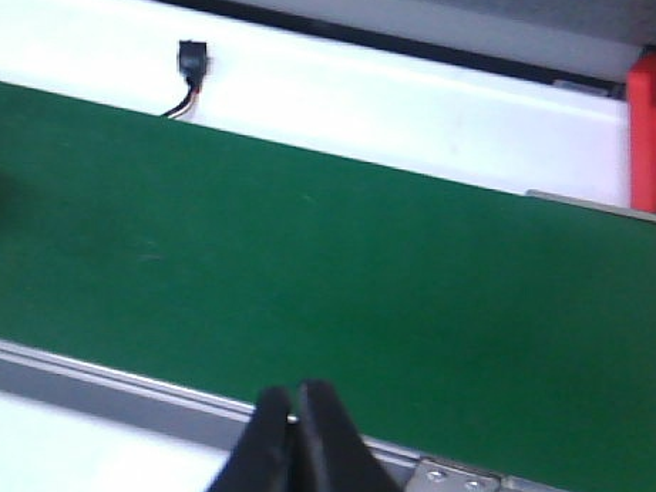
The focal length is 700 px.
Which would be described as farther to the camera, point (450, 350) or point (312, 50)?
point (312, 50)

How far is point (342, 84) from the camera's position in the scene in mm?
503

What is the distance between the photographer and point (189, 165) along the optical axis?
36.4 cm

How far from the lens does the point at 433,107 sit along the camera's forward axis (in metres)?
0.50

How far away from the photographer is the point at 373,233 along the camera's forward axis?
35.0cm

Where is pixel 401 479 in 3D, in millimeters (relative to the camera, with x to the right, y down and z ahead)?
(33, 104, 316)

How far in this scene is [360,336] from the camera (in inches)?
12.56

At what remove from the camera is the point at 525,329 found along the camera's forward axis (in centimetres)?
32.8

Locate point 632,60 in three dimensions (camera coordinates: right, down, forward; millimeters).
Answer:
(206, -126, 492)

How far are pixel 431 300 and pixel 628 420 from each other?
9.6 cm

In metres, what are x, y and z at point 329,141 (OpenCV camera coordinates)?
(0.001, -0.070, 0.472)

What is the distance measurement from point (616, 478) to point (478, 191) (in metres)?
0.15

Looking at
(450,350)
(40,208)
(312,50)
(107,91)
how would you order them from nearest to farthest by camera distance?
(450,350) < (40,208) < (107,91) < (312,50)

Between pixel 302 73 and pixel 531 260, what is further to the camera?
pixel 302 73

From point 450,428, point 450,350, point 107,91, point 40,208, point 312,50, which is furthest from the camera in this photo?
point 312,50

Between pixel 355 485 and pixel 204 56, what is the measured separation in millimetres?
452

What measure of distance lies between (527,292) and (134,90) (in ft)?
0.99

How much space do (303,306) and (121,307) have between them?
0.274 feet

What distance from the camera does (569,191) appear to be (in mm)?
464

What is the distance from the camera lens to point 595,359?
12.71 inches

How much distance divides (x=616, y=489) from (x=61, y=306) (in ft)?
0.81

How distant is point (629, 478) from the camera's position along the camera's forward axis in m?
0.29

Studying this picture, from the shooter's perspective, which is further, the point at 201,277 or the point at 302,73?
the point at 302,73
